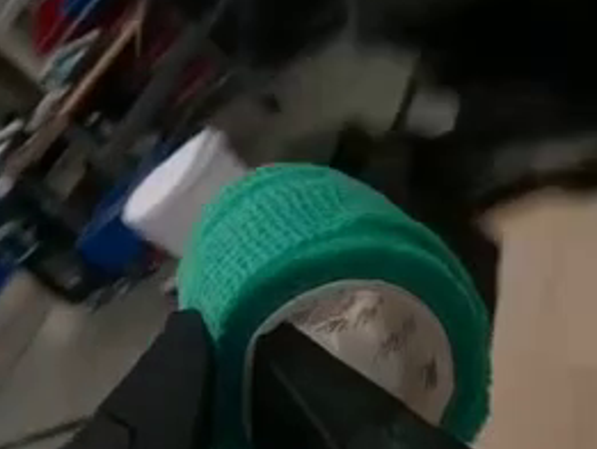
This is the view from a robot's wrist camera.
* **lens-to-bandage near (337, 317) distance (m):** 0.11
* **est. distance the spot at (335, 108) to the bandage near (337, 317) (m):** 3.47
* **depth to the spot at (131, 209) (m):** 2.69
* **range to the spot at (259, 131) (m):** 4.20
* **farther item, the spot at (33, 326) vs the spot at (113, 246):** spot at (33, 326)
